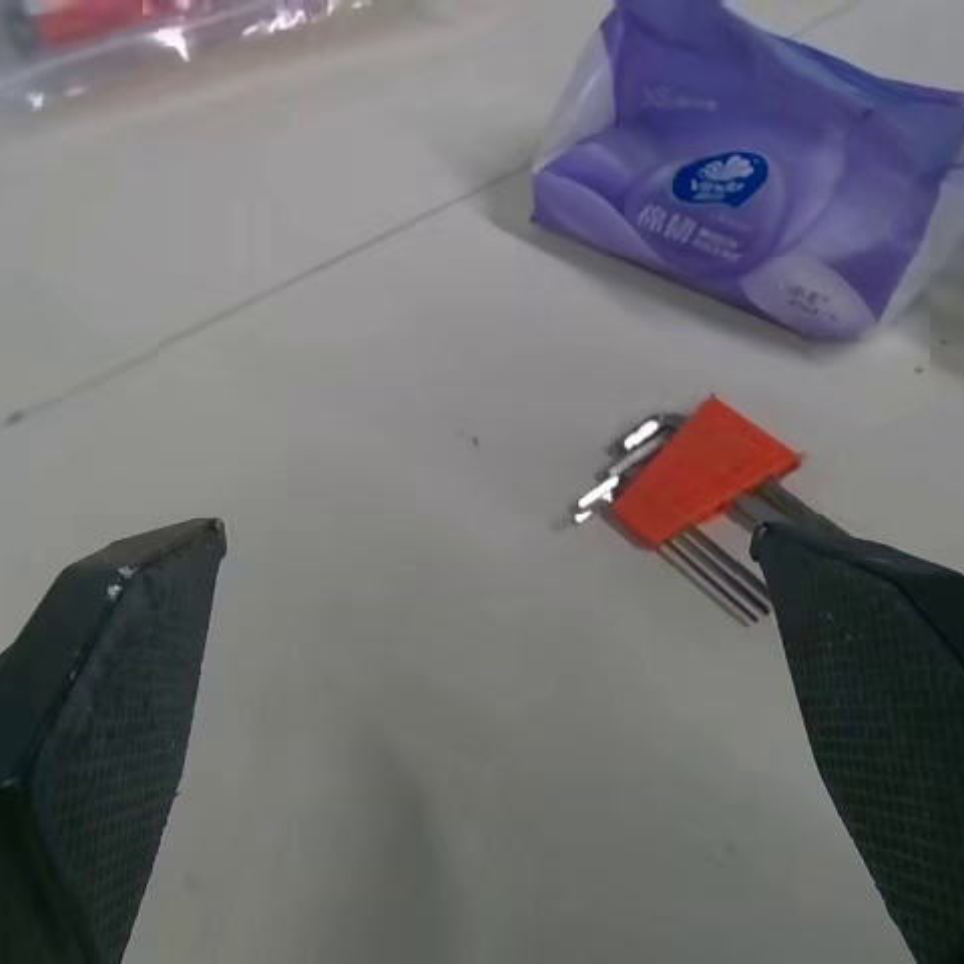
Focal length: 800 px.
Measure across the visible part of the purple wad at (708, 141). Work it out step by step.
Physical span ≈ 13.2 cm
Edges: (572, 84), (955, 244)
Apparent span = √((955 - 572)² + (244 - 84)²) = 415 px
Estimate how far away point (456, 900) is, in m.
0.139
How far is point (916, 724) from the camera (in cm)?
7.0
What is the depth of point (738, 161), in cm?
24.1
